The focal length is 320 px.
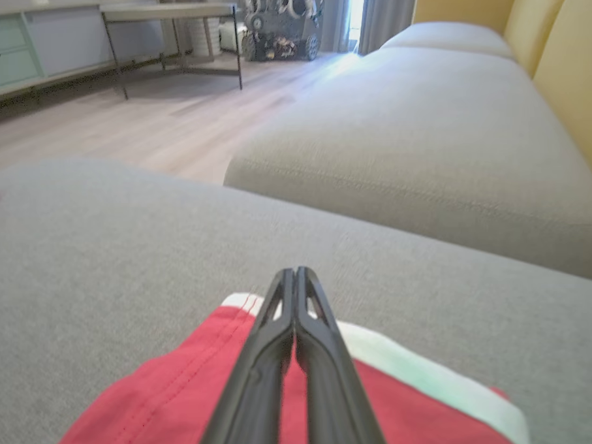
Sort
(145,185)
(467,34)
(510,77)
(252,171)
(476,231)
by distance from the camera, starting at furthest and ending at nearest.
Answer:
(467,34) > (510,77) > (252,171) > (476,231) > (145,185)

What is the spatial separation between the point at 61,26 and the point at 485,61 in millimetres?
2198

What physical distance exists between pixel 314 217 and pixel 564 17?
1174 mm

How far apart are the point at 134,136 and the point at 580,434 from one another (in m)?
1.707

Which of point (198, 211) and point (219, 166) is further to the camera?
point (219, 166)

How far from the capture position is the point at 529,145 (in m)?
0.500

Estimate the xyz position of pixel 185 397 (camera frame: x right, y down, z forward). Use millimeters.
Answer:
(-42, 66, 114)

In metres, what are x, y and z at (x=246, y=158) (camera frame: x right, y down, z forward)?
(-0.078, -0.098, 0.516)

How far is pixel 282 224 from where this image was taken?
289mm

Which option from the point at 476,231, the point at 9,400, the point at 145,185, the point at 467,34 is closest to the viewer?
the point at 9,400

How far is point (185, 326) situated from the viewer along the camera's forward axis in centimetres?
18.7

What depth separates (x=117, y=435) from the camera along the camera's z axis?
0.326 feet

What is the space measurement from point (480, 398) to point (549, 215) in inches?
14.40

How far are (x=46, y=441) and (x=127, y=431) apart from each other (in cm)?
7.3

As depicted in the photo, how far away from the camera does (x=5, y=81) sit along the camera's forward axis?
1.663 metres

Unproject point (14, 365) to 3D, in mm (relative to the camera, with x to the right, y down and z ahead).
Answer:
(-156, 79, 164)

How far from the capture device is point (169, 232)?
10.70 inches

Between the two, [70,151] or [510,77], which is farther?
[70,151]

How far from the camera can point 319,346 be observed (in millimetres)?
70

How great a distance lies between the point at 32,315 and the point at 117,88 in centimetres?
250.7

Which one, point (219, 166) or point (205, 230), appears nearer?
point (205, 230)

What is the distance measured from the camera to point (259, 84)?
2309 millimetres

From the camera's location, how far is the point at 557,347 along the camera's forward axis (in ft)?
0.587
